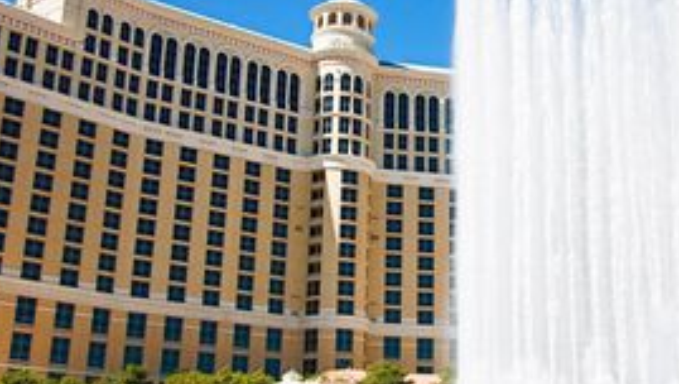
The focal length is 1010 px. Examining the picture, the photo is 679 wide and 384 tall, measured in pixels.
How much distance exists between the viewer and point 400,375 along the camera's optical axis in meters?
78.8

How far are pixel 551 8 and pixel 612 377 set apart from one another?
12239 mm

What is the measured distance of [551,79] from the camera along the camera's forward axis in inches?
1246

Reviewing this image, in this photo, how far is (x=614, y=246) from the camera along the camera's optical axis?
2837cm

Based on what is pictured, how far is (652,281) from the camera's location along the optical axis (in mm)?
27571

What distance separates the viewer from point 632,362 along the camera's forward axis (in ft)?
89.5

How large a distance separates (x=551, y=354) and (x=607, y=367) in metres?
1.89

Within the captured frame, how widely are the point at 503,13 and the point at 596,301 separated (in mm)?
10597

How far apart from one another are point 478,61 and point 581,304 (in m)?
9.37

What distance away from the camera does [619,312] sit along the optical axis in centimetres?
2786

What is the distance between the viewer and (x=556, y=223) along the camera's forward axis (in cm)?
2989

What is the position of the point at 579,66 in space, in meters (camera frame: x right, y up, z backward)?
(7.58, 3.95, -31.20)

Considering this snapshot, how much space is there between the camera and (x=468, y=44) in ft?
112

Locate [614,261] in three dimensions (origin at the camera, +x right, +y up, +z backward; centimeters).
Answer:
(786, -199, -2825)

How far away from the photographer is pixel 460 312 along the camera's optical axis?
32275mm

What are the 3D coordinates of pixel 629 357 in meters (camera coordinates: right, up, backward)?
(8.03, -4.58, -27.36)
